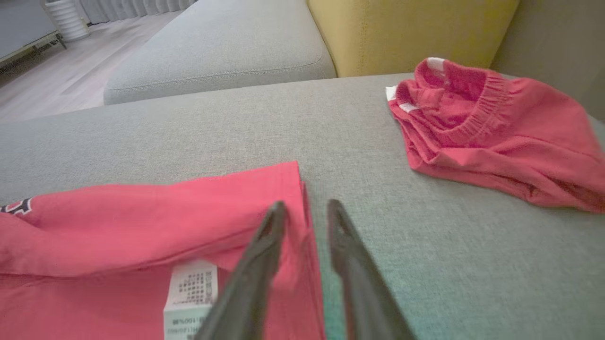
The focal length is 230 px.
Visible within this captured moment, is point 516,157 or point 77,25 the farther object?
point 77,25

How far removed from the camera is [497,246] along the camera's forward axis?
0.155m

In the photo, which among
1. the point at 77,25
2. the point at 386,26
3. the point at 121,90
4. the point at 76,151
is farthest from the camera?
the point at 77,25

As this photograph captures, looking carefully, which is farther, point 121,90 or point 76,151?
point 121,90

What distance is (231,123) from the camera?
26.5 cm

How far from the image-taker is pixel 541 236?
0.157 m

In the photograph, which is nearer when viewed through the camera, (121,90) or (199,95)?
(199,95)

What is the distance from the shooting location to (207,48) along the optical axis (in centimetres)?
54.3

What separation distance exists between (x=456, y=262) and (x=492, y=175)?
0.271 feet

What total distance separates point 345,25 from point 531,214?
46.4 cm

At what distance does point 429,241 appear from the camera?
0.160 meters

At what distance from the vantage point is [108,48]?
6.636 feet

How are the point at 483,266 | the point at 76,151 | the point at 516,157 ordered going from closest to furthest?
the point at 483,266 → the point at 516,157 → the point at 76,151

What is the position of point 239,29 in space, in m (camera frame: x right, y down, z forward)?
(-0.166, -0.421, 0.605)

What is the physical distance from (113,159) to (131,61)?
48.0 cm

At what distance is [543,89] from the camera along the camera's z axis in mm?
173

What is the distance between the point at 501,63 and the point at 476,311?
1.779 feet

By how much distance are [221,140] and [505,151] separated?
0.253 m

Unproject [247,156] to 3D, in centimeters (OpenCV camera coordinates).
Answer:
(-5.3, -3.1, 22.3)

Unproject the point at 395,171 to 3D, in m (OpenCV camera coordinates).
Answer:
(0.080, -0.015, 0.201)

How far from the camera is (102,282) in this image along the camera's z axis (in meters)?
0.141

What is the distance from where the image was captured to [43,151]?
0.269 meters

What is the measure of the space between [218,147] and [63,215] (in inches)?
5.09
